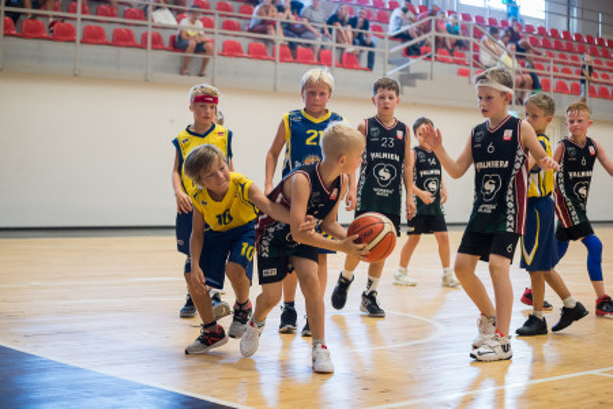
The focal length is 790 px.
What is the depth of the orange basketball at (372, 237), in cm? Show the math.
Opposite edges: (372, 212), (372, 263)
True size ≈ 24.3 cm
Size in the image = 263 - 212 = 51 px
Depth = focal length · true size / size in the image = 790 · 24.3 / 51 = 376.4 cm
